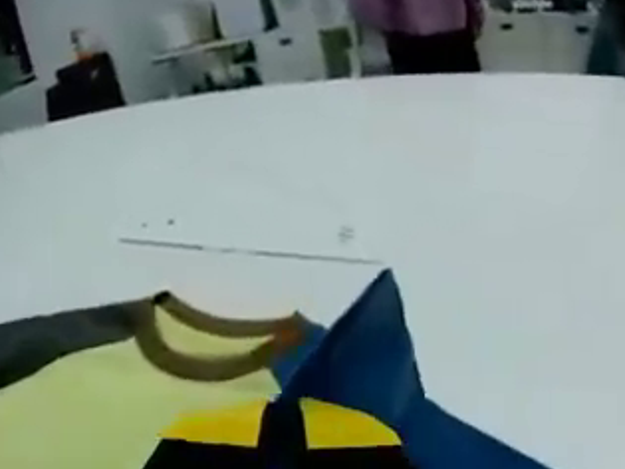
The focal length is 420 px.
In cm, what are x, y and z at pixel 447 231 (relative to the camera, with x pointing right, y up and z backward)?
(11.8, 0.1, -35.6)

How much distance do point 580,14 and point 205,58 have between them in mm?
2394

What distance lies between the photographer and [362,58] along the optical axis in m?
2.088

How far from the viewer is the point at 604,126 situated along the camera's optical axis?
0.485 meters

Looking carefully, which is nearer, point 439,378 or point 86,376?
point 439,378

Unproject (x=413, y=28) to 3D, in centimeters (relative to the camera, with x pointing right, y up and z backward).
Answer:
(37.7, 72.6, -135.4)

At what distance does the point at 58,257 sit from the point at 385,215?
36.7 centimetres

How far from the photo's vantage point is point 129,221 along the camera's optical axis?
0.470 meters

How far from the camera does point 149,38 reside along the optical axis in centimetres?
260.7

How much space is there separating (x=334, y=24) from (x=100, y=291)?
6.806ft

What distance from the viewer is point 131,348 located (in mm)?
283

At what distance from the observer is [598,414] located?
0.601 ft

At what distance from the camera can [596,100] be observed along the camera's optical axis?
572 millimetres

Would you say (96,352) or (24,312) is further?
(24,312)

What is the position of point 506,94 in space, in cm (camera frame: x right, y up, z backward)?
(33.9, 23.3, -64.3)

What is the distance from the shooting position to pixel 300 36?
2.055 meters

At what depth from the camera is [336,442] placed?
0.294 ft

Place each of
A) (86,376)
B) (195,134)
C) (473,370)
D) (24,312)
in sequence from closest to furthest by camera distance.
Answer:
(473,370)
(86,376)
(24,312)
(195,134)

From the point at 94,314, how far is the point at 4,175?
728 mm

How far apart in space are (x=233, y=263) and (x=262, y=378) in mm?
141

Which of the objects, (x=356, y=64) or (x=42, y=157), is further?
(x=356, y=64)

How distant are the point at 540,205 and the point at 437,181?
11.4 centimetres

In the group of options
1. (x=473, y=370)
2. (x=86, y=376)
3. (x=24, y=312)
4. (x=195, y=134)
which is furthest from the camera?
(x=195, y=134)
